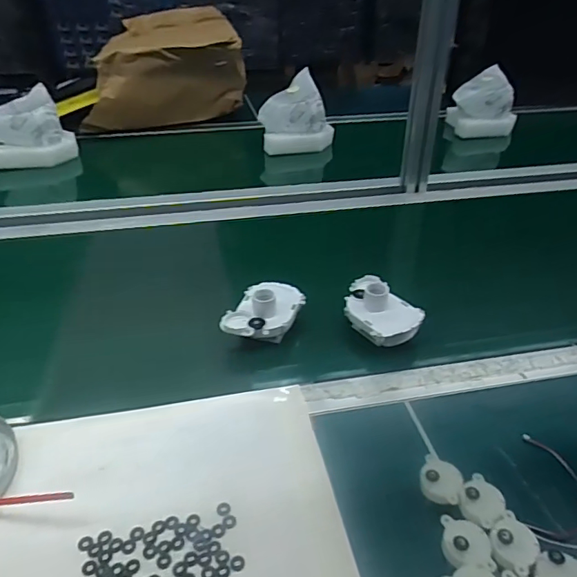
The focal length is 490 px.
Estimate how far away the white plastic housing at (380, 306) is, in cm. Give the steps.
Endpoints: (349, 287), (414, 336)
Actual span: about 9.6 cm
Span in the image = sqrt((414 - 349)^2 + (336 - 287)^2) = 81 px
Depth = focal length * actual span / span in the image = 490 * 9.6 / 81 = 58.1 cm
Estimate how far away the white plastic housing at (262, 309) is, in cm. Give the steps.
Endpoints: (219, 328), (305, 296)
Actual span: about 10.8 cm
Span in the image = sqrt((305 - 219)^2 + (328 - 296)^2) = 92 px
Depth = focal length * actual span / span in the image = 490 * 10.8 / 92 = 57.5 cm
